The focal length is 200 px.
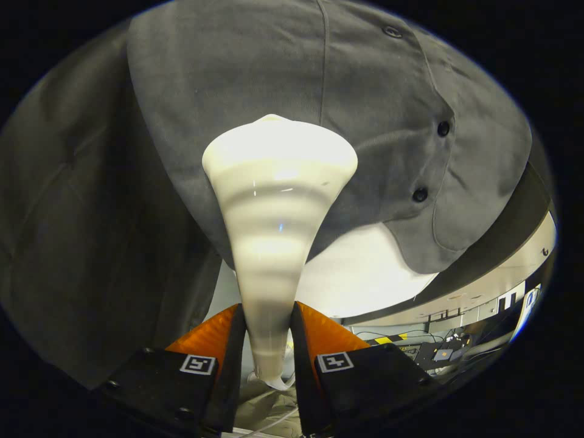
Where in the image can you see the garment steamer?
(277, 201)

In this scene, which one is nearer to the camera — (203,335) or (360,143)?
(203,335)

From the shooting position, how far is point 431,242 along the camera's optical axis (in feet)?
0.63

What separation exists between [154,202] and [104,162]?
338 millimetres

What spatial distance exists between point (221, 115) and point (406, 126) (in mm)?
134

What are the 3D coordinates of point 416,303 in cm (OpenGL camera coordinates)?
(31.2, -22.6, -37.3)

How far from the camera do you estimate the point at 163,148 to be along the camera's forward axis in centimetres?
12.8

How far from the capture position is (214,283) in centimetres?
120.9

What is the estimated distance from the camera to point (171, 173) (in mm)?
147

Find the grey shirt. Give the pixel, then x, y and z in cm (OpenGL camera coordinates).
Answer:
(250, 79), at (-2.4, 10.9, -10.0)

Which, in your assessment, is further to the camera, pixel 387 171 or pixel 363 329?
pixel 363 329

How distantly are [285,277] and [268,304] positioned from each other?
0.078 feet

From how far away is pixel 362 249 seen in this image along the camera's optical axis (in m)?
0.22

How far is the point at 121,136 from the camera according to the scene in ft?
1.44

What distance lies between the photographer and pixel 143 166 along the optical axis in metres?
0.60

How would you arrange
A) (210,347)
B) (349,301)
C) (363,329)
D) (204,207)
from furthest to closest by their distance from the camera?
(363,329) → (349,301) → (204,207) → (210,347)

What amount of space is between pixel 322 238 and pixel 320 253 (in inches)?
1.32

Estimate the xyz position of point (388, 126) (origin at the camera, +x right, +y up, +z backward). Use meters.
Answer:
(0.072, 0.076, -0.117)

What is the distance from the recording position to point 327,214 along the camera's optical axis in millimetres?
183
